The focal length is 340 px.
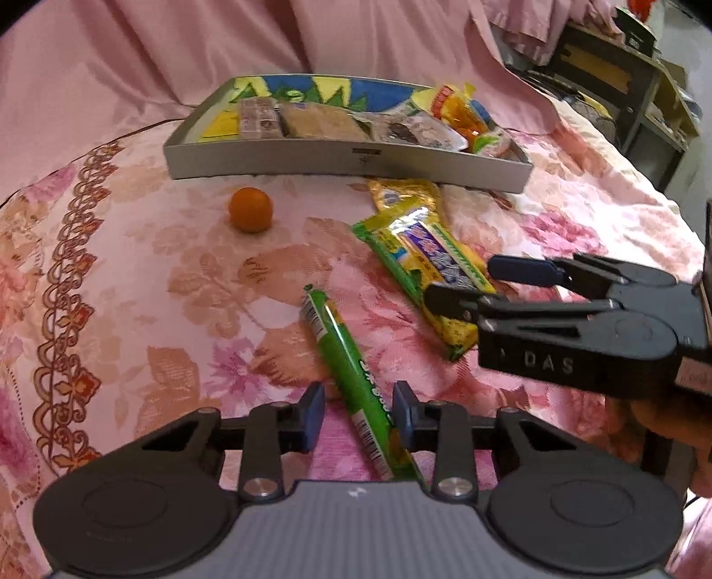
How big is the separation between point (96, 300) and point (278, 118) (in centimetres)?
23.4

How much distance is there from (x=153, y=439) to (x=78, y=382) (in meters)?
0.130

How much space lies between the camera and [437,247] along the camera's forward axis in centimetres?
21.3

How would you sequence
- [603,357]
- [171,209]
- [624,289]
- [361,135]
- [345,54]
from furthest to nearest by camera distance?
[345,54] → [361,135] → [171,209] → [624,289] → [603,357]

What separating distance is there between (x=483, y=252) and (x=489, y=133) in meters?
0.129

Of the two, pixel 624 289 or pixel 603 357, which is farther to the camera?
pixel 624 289

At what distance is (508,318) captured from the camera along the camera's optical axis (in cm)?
13.1

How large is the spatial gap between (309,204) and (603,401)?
266 millimetres

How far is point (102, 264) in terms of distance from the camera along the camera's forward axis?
0.190 m

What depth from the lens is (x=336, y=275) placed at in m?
0.212

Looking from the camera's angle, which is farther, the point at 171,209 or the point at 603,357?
the point at 171,209

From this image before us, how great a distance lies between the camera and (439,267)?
0.205 m

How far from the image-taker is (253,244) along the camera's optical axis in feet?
0.721

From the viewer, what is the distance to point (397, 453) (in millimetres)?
131

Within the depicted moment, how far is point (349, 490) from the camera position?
2.18 inches

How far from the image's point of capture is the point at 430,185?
27.9 centimetres

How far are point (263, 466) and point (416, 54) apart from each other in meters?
0.575

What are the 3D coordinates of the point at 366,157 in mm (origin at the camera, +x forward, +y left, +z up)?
(268, -9, 112)

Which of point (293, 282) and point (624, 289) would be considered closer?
point (624, 289)

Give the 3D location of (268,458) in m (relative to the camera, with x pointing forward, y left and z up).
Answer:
(0.067, 0.020, -0.038)

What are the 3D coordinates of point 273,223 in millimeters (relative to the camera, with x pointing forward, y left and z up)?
(237, 61, 49)

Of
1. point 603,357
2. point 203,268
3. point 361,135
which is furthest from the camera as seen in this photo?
point 361,135

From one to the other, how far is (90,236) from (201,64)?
0.337m
